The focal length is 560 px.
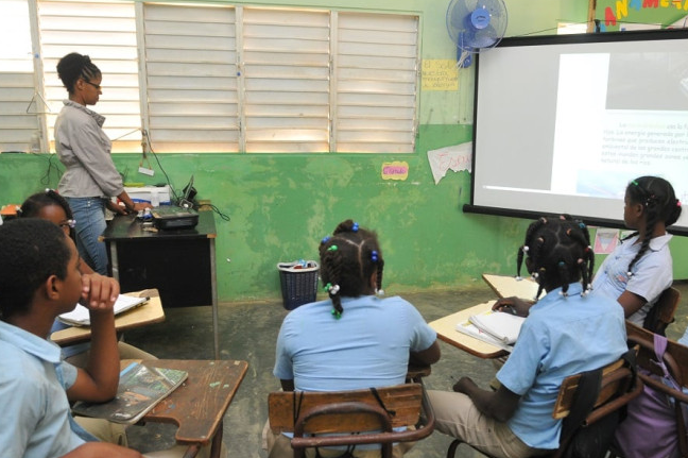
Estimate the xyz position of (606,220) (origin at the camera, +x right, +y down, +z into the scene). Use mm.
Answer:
(1894, -62, 3915)

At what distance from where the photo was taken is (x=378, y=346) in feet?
5.06

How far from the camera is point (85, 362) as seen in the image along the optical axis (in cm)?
208

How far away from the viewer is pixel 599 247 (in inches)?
186

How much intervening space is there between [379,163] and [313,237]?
0.82 meters

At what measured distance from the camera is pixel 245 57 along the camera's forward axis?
4.33 metres

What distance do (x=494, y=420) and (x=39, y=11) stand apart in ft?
13.5

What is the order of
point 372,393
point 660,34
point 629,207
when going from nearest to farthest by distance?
point 372,393 < point 629,207 < point 660,34

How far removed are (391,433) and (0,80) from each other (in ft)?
13.2

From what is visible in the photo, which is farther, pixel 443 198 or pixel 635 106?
pixel 443 198

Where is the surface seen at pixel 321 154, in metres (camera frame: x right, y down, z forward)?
(-0.18, -0.60, 4.52)

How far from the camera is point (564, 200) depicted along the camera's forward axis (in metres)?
4.13

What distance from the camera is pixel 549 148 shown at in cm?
417

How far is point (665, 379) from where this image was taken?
1.77 metres

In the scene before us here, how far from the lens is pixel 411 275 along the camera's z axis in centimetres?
482

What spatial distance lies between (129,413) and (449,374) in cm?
217

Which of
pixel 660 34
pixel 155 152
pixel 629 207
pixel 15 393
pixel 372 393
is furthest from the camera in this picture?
pixel 155 152

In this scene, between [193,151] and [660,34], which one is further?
[193,151]

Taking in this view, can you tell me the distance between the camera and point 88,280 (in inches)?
57.4

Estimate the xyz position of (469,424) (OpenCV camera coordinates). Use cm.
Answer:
(42, 65, 181)

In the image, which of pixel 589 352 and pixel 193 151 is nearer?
pixel 589 352

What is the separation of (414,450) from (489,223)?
2696 millimetres

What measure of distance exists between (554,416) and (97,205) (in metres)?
3.00
